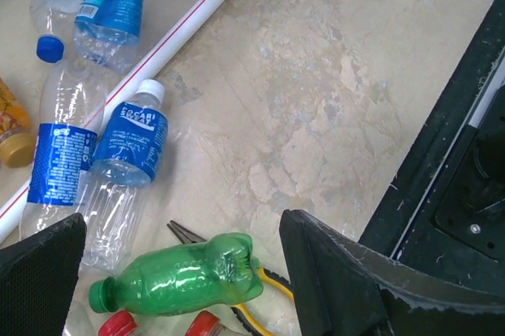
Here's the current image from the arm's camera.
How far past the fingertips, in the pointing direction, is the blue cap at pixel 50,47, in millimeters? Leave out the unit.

306

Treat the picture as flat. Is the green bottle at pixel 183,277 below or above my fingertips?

below

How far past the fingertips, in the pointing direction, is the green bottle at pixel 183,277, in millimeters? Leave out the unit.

52

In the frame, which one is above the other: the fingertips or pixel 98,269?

the fingertips

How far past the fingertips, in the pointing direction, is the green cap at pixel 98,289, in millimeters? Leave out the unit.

55

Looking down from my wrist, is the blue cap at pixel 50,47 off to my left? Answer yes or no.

yes

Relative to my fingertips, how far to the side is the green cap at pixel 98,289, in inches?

4 to the left

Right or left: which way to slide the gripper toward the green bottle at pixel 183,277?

left

